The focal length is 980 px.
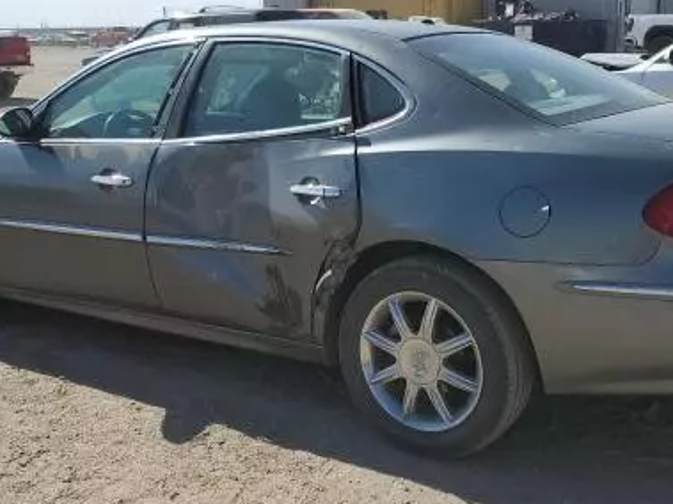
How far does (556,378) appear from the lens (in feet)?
10.6

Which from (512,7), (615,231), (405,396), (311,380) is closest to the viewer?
(615,231)

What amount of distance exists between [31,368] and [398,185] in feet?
6.95

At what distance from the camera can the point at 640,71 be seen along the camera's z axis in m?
10.5

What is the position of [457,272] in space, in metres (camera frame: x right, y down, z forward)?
(0.40, 0.07, 3.27)

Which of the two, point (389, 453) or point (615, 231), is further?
point (389, 453)

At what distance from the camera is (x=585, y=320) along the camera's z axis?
10.1 ft

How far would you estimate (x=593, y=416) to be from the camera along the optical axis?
379 cm

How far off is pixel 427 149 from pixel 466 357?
735 mm

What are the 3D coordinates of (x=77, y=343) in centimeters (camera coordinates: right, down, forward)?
(-126, 44, 482)

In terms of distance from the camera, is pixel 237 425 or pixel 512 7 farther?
pixel 512 7

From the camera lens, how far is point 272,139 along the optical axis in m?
3.73

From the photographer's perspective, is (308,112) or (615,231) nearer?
(615,231)

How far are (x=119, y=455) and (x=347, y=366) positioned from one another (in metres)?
0.89

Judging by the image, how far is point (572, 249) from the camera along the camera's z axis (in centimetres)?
306

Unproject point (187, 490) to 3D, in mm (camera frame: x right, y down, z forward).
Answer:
(-503, 806, 3351)

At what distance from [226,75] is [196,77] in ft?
0.49

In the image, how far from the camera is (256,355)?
456 centimetres

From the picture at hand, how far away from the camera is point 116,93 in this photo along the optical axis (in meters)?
4.42

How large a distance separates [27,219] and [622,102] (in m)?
2.67

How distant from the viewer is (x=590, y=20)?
23.6 metres

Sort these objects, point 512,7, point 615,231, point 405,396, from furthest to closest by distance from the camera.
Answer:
point 512,7 > point 405,396 > point 615,231

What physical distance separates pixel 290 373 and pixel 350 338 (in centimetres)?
84
